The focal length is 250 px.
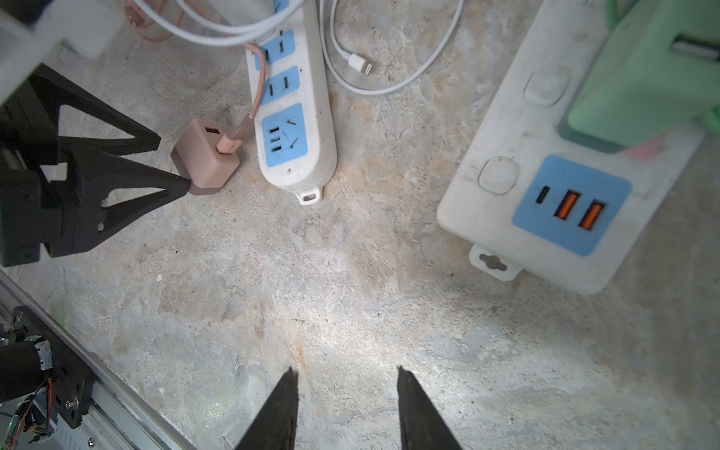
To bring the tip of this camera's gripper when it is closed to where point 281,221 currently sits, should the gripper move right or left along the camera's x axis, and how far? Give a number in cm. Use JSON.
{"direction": "left", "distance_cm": 5.4}

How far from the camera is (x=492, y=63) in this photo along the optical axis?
0.153 meters

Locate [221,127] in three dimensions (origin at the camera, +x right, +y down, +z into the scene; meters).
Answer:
(-0.108, -0.092, 0.216)

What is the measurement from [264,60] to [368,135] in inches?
3.41

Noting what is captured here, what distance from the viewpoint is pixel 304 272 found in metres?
0.202

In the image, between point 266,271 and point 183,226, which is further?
point 183,226

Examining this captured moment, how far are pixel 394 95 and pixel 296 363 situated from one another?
20.3 centimetres

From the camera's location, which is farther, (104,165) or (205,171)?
(205,171)

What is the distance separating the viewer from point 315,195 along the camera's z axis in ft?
0.632

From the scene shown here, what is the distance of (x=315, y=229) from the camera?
19.9 cm

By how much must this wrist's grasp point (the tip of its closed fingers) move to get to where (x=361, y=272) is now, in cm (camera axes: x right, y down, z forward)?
(1.1, -3.0, 9.0)

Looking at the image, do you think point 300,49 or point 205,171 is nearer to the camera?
point 300,49

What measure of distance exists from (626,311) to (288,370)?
21.7cm

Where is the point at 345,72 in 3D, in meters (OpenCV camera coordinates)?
(-0.001, -0.119, 0.189)

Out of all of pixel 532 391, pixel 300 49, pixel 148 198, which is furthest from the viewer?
pixel 148 198

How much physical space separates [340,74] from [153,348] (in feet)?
1.030

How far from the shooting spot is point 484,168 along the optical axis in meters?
0.127

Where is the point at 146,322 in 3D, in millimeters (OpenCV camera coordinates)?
(-220, 81, 277)

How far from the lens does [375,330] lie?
181 mm

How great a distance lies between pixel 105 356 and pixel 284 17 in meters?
0.394

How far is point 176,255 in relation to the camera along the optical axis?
258 mm

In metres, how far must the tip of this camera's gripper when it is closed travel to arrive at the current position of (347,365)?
0.101

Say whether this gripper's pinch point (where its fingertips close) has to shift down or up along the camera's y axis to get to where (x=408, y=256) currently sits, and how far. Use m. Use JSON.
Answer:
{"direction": "up", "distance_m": 0.041}

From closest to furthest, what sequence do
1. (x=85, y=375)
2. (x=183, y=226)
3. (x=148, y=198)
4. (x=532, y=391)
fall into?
(x=532, y=391)
(x=148, y=198)
(x=183, y=226)
(x=85, y=375)

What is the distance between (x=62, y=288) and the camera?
1.127 feet

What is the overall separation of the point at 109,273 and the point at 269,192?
0.806 ft

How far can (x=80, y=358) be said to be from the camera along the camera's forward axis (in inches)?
12.71
